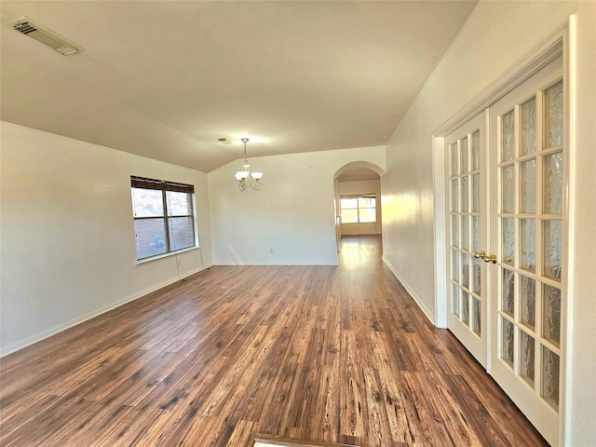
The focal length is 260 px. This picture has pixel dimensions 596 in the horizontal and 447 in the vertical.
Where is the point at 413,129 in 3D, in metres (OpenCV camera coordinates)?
(1.55, -1.26, 3.52)

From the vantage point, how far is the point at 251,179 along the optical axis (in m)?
6.73

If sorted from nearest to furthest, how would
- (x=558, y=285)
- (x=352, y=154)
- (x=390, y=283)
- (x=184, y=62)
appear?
(x=558, y=285), (x=184, y=62), (x=390, y=283), (x=352, y=154)

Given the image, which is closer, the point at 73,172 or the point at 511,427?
the point at 511,427

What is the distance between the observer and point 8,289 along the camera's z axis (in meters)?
2.80

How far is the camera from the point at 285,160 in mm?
6465

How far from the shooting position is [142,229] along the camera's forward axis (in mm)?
4766

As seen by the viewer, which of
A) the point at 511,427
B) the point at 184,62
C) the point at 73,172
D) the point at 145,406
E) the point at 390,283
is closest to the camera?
the point at 511,427

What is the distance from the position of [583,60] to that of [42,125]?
459 cm

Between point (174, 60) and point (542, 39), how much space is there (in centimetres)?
251

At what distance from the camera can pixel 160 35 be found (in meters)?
1.94

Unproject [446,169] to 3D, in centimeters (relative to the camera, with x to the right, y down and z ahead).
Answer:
(151, -54, 267)

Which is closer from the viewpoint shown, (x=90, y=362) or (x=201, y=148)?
(x=90, y=362)

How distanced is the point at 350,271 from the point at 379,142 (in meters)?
2.84

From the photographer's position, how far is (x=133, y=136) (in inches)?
154

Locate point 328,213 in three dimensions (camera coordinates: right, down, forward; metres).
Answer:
(0.73, -0.24, 6.34)

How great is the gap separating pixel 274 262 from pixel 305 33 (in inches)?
209

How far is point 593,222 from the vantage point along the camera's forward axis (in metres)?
1.06

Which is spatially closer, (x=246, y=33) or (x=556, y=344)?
(x=556, y=344)

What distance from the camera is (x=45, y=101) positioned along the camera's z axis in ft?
8.80

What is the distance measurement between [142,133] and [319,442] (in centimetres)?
430

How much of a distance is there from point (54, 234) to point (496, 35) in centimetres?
474

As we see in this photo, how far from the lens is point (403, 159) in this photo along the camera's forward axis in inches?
164
